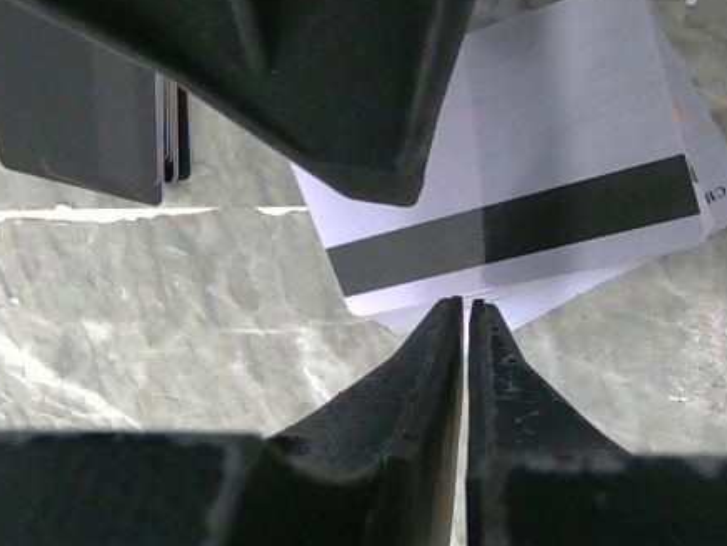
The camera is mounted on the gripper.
the spot at (482, 187) camera distance (millimetres): 153
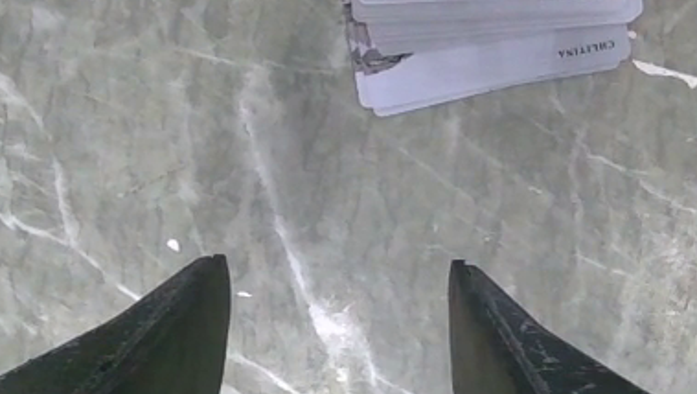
the spot at (239, 393) camera distance (millimetres): 280
